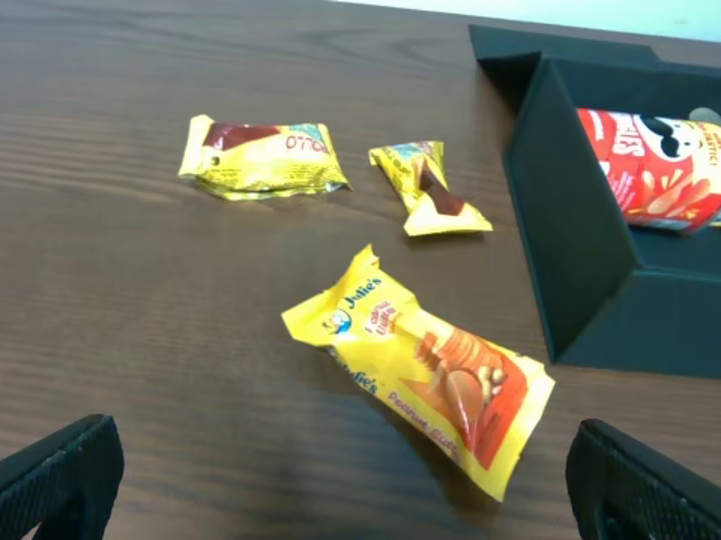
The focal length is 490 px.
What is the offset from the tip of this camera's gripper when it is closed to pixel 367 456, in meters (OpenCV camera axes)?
(0.008, 0.049, 0.120)

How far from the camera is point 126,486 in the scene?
0.20 m

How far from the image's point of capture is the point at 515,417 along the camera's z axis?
0.21 meters

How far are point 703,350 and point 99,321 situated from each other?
300 mm

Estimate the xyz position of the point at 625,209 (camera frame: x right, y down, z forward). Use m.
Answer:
(0.157, -0.036, 0.294)

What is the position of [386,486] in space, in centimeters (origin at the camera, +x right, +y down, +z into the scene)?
(1.1, 9.3, 20.8)

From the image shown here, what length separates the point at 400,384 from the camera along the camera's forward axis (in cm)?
22.2

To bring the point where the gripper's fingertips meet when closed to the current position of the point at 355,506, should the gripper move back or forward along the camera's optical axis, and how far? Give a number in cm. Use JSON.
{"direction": "forward", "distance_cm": 10.6}

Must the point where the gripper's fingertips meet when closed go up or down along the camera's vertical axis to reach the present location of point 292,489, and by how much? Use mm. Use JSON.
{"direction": "down", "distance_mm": 58}

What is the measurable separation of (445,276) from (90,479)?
0.756 feet

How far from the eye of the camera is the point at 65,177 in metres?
0.31

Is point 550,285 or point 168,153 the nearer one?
point 550,285

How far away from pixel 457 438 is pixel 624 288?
3.68 inches

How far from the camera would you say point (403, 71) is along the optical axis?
45.0 cm

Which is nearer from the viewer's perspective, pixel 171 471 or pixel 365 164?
pixel 171 471

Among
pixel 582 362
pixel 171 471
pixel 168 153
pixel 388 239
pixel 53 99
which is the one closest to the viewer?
pixel 171 471

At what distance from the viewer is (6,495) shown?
6.3cm

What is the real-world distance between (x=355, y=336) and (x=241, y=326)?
0.213ft

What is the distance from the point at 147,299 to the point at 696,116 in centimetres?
34.4

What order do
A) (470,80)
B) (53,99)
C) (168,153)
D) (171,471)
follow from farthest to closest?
(470,80), (53,99), (168,153), (171,471)

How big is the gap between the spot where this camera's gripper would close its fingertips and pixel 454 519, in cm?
13.5

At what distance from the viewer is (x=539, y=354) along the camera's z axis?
26.1 centimetres

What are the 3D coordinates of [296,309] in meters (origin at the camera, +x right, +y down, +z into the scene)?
(-0.031, 0.019, 0.234)

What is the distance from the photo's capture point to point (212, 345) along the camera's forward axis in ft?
0.80

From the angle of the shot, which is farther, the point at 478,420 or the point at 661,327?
the point at 661,327

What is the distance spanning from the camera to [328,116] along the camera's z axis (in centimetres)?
38.8

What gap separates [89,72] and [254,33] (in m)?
0.16
